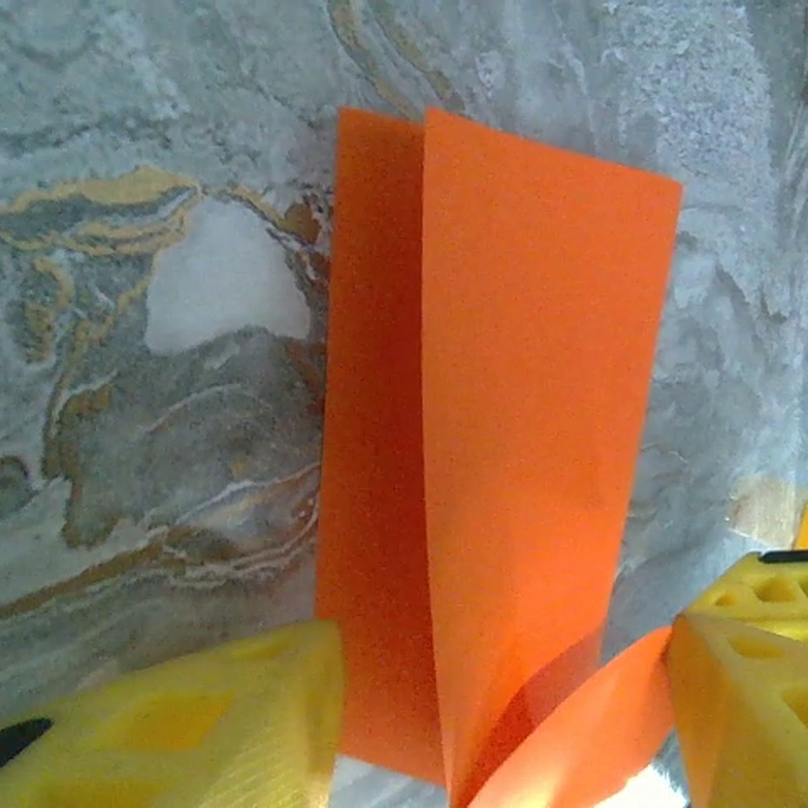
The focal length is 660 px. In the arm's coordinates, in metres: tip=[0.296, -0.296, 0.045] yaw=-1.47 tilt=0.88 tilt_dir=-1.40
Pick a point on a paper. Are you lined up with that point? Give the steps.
Paper: pixel (499, 281)
Spot straight below the gripper: (396, 589)
Offset right in the picture ≈ 0.025 m
Offset up in the picture ≈ 0.046 m
Picture right, in the arm's axes = (cos(yaw), sin(yaw)) = (cos(-1.47), sin(-1.47)) = (0.101, -0.995)
Picture up, in the arm's axes = (-sin(yaw), cos(yaw)) = (0.995, 0.101)
Move = offset right × picture right + offset up × picture up = 0.025 × (0.101, -0.995) + 0.046 × (0.995, 0.101) = (0.048, -0.020) m
Target = tip + move = (0.296, -0.296) + (0.048, -0.020) = (0.344, -0.316) m
Length of the move = √(0.048² + (-0.020)²) = 0.052 m
Lined up (within 0.02 m)? 0.052 ≥ 0.02, so no
